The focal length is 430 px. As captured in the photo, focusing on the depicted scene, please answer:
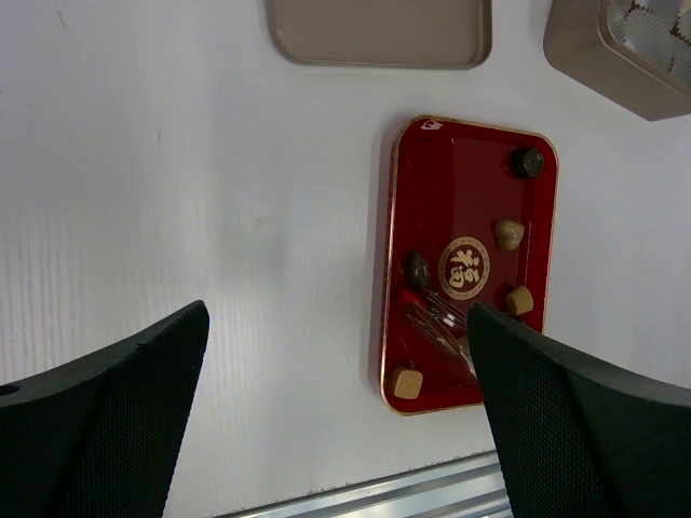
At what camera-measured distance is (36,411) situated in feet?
0.22

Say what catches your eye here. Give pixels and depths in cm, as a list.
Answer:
- red rectangular tray (475, 146): 36.3 cm

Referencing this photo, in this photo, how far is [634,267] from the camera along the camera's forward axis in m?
0.46

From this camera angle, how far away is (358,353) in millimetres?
342

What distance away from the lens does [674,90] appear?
38.0 centimetres

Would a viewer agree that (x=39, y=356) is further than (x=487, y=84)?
No

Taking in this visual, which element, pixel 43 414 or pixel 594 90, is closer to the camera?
pixel 43 414

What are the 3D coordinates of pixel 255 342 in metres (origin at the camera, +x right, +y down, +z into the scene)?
(-0.066, 0.059, 0.309)

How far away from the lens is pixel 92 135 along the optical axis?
0.26m

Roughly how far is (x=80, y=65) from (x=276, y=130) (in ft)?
0.40

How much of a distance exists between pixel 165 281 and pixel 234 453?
0.14m

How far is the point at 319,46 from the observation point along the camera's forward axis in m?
0.30

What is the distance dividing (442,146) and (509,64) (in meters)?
0.10

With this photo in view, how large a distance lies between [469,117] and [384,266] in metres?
0.15

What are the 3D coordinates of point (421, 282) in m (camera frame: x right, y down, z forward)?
(0.061, 0.017, 0.346)

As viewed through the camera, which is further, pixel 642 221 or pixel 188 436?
pixel 642 221

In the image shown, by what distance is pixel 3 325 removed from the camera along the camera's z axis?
0.25 m

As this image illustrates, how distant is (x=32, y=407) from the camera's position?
0.215 ft
